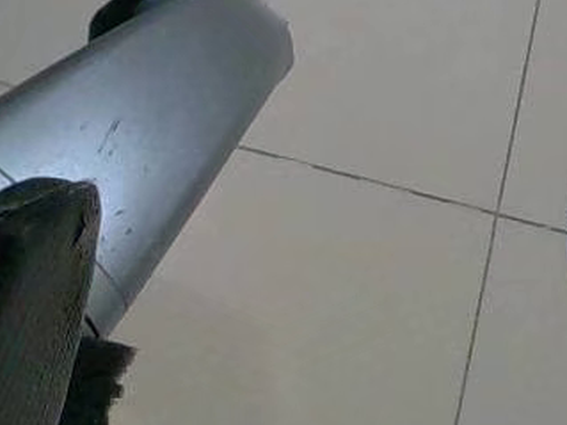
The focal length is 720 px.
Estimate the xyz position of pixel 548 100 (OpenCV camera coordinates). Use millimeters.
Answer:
(287, -122, 781)

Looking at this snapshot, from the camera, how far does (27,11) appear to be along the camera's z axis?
2.000 feet

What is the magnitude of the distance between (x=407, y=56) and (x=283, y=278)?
254mm

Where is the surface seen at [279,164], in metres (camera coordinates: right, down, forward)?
(-0.004, -0.046, 0.685)

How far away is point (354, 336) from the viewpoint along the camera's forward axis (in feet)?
2.36

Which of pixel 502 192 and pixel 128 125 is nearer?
pixel 128 125

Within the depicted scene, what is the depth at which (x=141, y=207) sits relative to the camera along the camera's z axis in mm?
204

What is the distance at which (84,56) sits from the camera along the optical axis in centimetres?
21.0

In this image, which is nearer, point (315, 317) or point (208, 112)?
point (208, 112)

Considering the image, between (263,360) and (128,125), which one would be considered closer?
(128,125)

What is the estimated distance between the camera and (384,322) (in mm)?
729

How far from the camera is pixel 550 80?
0.78 m

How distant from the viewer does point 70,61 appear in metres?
0.21

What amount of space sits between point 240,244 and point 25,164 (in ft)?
1.63

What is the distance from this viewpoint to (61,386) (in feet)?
0.31

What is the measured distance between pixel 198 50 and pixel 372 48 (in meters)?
0.49

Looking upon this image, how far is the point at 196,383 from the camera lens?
672 millimetres

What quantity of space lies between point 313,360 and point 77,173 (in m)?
0.54

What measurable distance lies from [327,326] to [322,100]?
0.22m

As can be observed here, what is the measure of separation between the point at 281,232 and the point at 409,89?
7.68 inches

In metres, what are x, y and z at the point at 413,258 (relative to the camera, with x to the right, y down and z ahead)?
(0.129, 0.046, 0.735)
